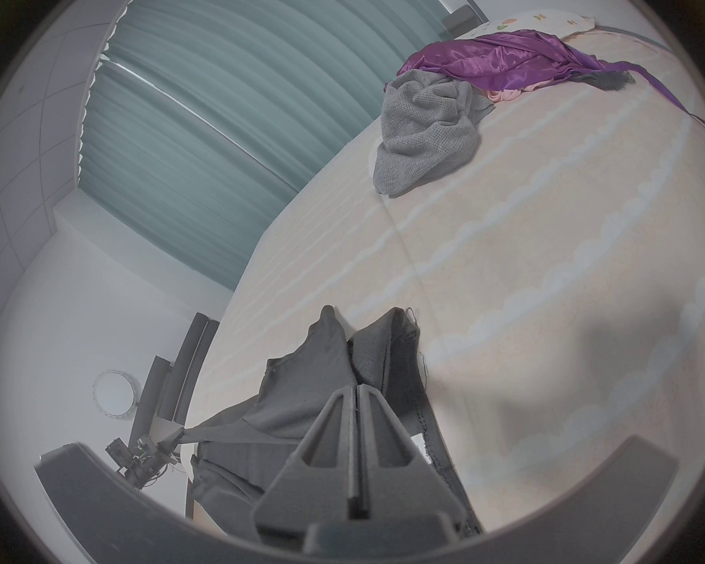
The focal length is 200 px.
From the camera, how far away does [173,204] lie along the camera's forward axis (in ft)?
4.757

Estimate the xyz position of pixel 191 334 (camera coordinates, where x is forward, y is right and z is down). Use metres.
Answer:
(1.764, -1.739, 0.556)

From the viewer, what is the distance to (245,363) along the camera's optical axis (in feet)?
1.164

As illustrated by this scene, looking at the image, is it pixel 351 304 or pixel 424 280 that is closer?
pixel 424 280

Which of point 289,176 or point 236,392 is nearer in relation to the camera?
point 236,392

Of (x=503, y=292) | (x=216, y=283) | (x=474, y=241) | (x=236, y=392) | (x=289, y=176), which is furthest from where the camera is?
(x=216, y=283)

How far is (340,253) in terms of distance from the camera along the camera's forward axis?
305 millimetres

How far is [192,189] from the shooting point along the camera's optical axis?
1.397 meters

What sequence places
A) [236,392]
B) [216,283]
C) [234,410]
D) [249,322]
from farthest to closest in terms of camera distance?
[216,283]
[249,322]
[236,392]
[234,410]

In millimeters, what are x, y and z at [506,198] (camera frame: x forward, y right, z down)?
(141, 134, -73)

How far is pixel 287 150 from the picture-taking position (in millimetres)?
1270

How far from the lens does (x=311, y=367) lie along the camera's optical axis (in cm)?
19.5

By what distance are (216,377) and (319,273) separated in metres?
0.475

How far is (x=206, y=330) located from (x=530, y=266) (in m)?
2.569

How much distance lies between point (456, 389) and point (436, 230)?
0.142 meters

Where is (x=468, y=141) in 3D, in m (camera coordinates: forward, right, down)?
(0.188, 0.136, -0.166)

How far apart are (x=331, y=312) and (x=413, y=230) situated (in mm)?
129

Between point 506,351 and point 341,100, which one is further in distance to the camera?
point 341,100

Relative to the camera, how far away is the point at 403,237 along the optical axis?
0.216 metres

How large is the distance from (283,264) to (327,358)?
1.226 feet

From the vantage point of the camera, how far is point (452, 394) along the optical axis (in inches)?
4.10

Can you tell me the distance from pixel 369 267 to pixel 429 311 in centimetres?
10.2

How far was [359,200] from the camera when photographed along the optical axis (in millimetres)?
362
